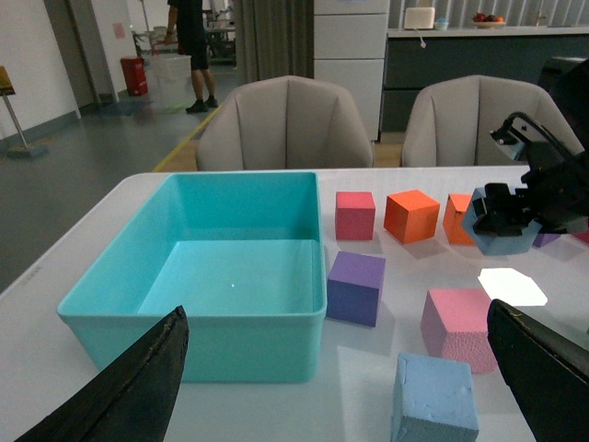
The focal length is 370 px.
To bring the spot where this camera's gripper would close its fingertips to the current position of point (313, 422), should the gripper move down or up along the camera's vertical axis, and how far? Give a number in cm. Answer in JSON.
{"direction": "down", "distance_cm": 15.9}

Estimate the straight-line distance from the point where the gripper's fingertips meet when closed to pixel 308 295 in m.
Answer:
0.39

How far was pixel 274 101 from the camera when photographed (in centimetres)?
107.1

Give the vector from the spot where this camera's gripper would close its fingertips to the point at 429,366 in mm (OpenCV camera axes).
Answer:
(105, 96, 206)

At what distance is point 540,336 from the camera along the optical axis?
8.1 centimetres

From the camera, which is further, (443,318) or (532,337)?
(443,318)

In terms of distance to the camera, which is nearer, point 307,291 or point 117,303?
point 117,303

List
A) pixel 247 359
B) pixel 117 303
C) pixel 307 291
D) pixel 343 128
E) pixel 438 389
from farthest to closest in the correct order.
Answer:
pixel 343 128 → pixel 307 291 → pixel 117 303 → pixel 247 359 → pixel 438 389

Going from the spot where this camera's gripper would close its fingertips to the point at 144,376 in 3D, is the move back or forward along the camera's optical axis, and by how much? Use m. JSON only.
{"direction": "back", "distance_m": 0.025}

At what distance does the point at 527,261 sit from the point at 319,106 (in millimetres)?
696

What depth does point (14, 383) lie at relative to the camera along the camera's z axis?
385mm

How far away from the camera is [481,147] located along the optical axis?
109.1 cm

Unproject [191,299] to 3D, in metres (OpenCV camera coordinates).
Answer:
(-0.136, 0.097, 0.486)

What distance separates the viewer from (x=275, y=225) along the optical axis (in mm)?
627

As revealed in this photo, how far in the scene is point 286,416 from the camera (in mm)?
343

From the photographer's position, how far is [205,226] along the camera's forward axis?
0.63 metres

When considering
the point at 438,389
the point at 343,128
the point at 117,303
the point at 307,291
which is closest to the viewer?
the point at 438,389

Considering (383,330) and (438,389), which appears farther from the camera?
(383,330)

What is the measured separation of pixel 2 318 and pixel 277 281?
14.14 inches

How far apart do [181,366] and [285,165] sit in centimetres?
106.2

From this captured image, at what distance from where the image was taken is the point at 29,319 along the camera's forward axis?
466 mm

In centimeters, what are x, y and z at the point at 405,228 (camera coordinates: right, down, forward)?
(17.0, 0.3, 56.5)

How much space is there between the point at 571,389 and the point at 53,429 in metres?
0.10

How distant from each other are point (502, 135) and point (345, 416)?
0.31m

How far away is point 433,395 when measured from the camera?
0.28 m

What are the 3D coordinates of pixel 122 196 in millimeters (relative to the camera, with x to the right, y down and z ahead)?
(-365, -64, 777)

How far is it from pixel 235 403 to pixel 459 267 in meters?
0.36
